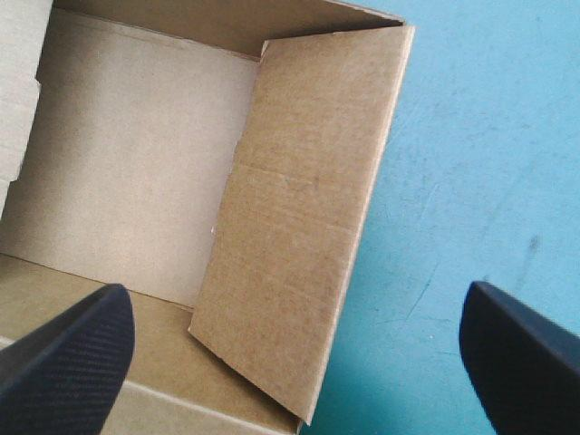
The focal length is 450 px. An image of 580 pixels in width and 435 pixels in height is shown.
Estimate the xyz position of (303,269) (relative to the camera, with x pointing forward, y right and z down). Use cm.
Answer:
(20.5, 0.6, 3.4)

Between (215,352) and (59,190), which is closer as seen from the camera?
(215,352)

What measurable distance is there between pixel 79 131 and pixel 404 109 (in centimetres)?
22.6

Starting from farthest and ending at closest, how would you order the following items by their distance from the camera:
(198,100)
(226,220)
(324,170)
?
1. (198,100)
2. (226,220)
3. (324,170)

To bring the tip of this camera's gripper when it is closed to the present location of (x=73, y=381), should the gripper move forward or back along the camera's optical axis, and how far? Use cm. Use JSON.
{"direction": "back", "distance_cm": 3.0}

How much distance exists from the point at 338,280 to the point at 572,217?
19.2 centimetres

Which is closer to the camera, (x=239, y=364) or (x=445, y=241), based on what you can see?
(x=239, y=364)

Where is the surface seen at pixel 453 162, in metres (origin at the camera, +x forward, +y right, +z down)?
(0.298, 0.109, -0.022)

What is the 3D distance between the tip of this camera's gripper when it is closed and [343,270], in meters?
0.070

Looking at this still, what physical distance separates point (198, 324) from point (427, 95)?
0.205m

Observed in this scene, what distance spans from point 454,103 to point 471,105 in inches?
0.43

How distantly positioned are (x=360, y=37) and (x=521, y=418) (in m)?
0.164

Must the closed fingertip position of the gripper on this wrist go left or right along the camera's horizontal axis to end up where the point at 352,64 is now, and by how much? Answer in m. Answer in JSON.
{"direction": "right", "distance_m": 0.028}

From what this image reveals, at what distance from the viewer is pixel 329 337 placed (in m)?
0.189

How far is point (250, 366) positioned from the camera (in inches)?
8.52

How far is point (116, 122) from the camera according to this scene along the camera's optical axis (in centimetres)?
31.5

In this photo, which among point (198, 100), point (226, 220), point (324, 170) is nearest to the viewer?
point (324, 170)

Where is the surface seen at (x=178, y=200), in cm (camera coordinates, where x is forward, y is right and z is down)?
(31.1, -7.7, 0.3)

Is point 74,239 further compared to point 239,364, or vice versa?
point 74,239

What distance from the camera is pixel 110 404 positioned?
0.359ft

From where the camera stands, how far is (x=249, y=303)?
0.226m

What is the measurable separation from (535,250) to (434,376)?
10.5cm

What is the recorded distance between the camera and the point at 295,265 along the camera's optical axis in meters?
0.208

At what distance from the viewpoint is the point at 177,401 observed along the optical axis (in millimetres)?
196

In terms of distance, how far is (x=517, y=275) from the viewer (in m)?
0.294

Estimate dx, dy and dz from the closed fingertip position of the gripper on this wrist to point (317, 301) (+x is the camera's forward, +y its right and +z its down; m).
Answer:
(0.073, 0.011, 0.014)

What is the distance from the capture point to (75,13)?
0.318m
